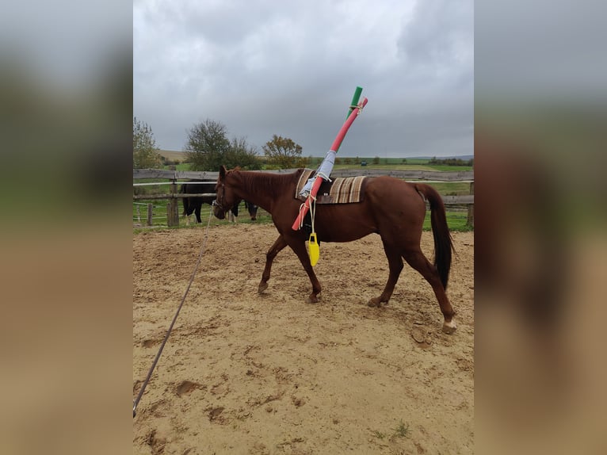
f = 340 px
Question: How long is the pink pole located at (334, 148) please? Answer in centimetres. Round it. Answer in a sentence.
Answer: Along its longest axis, the pink pole located at (334, 148) measures 142 cm.

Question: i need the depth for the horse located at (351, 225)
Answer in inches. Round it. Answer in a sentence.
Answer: From where the picture was taken, the horse located at (351, 225) is about 132 in away.

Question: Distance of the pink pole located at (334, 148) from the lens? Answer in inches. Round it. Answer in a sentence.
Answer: Along the camera's viewing axis, the pink pole located at (334, 148) is 130 in out.

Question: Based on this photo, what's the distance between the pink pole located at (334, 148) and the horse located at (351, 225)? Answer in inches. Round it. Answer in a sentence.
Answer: The distance separating the pink pole located at (334, 148) and the horse located at (351, 225) is roughly 30 in.

